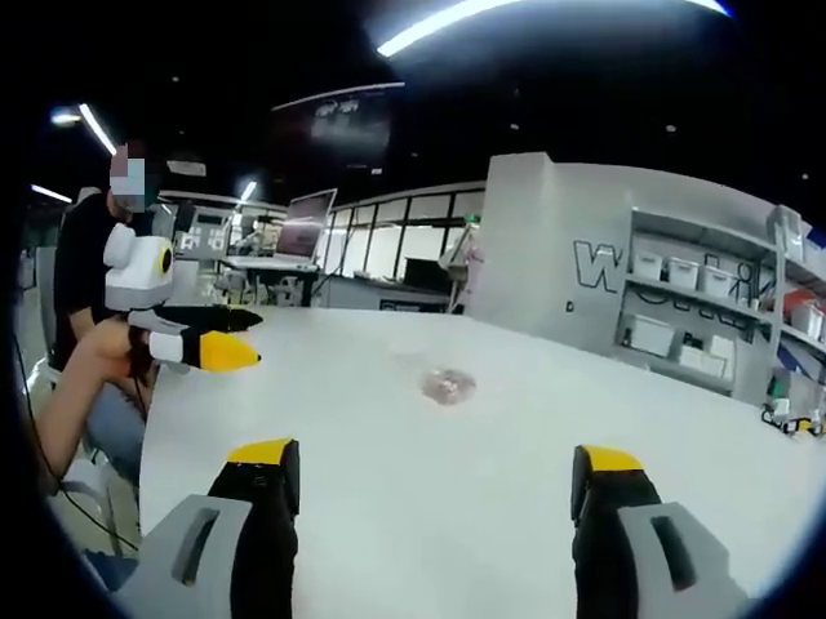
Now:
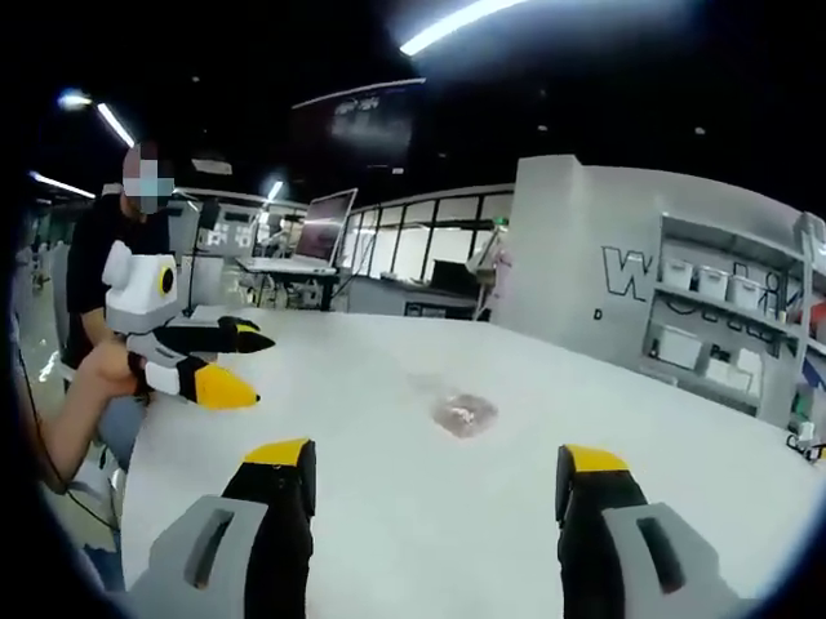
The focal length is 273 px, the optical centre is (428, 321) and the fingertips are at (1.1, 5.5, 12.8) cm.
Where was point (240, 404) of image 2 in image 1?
[243, 363]
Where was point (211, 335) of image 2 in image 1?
[207, 313]
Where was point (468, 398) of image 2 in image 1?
[450, 372]
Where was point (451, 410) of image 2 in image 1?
[436, 382]
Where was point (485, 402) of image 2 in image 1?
[466, 376]
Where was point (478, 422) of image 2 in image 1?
[460, 392]
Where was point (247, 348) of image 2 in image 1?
[239, 327]
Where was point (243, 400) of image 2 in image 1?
[246, 359]
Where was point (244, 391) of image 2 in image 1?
[247, 351]
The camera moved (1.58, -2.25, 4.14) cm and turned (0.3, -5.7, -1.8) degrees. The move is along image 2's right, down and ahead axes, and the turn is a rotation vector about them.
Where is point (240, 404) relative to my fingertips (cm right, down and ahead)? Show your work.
In image 1: (243, 363)
Lens distortion: too large to triangulate
Depth by eye: about 15.3 cm
Right of the camera: about -13.3 cm
Down from the camera: about 5.9 cm
Offset = (right, down, depth) - fingertips = (-13.3, 5.9, 15.3) - (1.1, 5.5, 12.8) = (-14.4, 0.4, 2.5) cm
Between the fingers? no
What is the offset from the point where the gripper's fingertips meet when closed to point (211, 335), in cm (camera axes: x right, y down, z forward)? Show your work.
In image 1: (207, 313)
Lens distortion: too large to triangulate
Depth by eye: about 22.0 cm
Right of the camera: about -22.9 cm
Down from the camera: about 1.5 cm
Offset = (right, down, depth) - fingertips = (-22.9, 1.5, 22.0) - (1.1, 5.5, 12.8) = (-24.0, -4.0, 9.2) cm
Between the fingers? no
